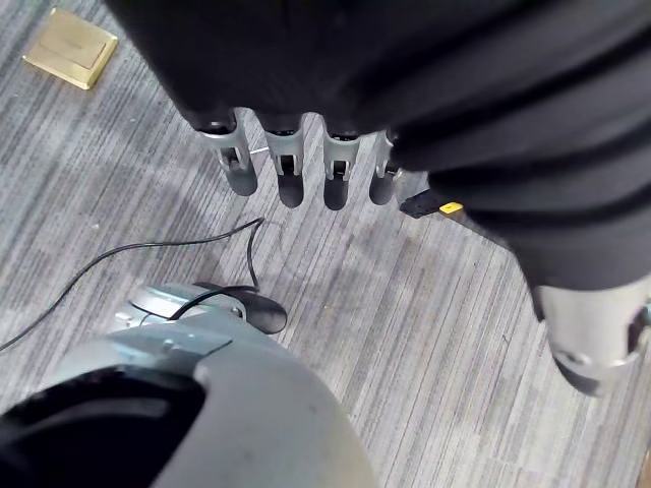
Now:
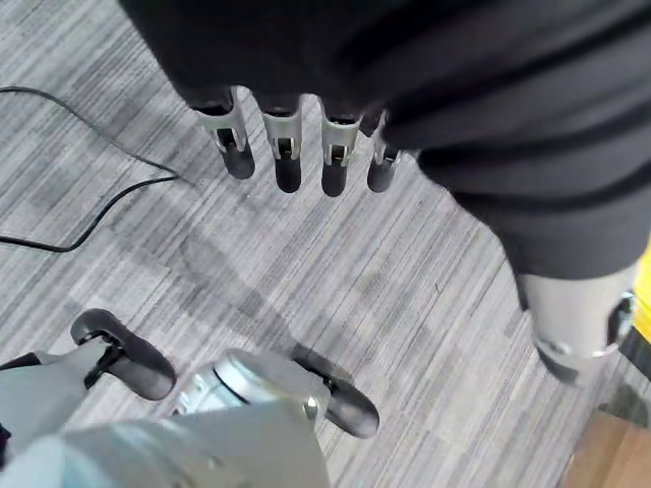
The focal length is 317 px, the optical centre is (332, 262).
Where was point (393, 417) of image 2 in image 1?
[488, 465]
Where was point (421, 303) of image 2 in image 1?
[494, 357]
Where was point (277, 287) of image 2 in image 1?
[365, 380]
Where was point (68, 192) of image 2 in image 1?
hidden
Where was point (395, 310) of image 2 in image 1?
[472, 370]
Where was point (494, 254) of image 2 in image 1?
hidden
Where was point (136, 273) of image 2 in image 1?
hidden
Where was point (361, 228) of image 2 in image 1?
[428, 304]
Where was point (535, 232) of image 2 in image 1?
on the gripper
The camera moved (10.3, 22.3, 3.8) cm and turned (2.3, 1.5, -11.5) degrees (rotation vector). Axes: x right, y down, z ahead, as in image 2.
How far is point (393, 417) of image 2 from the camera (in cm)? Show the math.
Match in image 1: (488, 465)
Lens distortion: small
Without the rotation = (488, 465) rotated by (-2.3, -1.5, 11.5) degrees = (437, 508)
Shift in y = 508 - 417 = 91 px
Pixels from centre = 508 - 262 = 246 px
Depth = (focal length * move down - pixels from centre * move ahead) / shift = (317 * 22.3 - 246 * 3.8) / 91 = (7069.1 - 934.8) / 91 = 6134.3 / 91 = 67.4 cm
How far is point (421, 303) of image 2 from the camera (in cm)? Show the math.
Match in image 1: (494, 357)
Lens distortion: small
Without the rotation = (494, 357) rotated by (-2.3, -1.5, 11.5) degrees = (463, 400)
Shift in y = 400 - 303 = 97 px
Pixels from centre = 400 - 262 = 138 px
Depth = (focal length * move down - pixels from centre * move ahead) / shift = (317 * 22.3 - 138 * 3.8) / 97 = (7069.1 - 524.4) / 97 = 6544.7 / 97 = 67.5 cm
